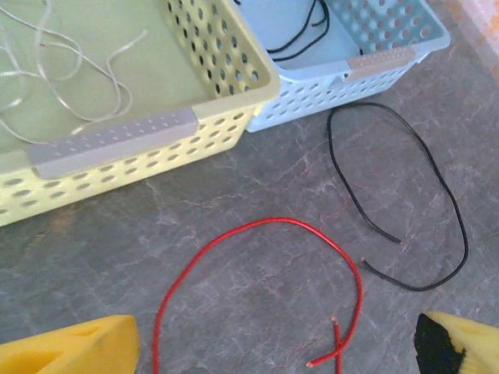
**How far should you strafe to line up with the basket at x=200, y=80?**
The left/right gap between the gripper fingers and the basket at x=200, y=80 measures 0.064 m left.

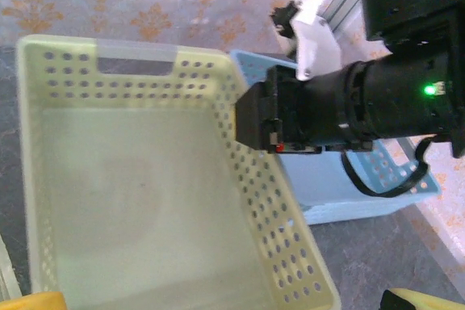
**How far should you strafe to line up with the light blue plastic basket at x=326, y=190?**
The left/right gap between the gripper fingers and the light blue plastic basket at x=326, y=190 measures 0.147 m right.

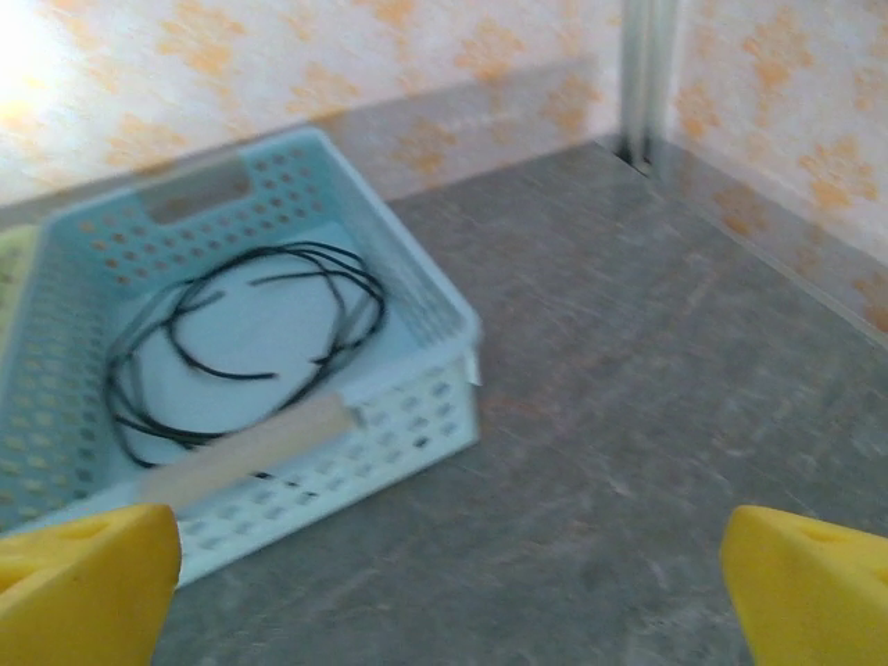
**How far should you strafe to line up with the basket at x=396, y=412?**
The left/right gap between the gripper fingers and the basket at x=396, y=412 measures 0.023 m left.

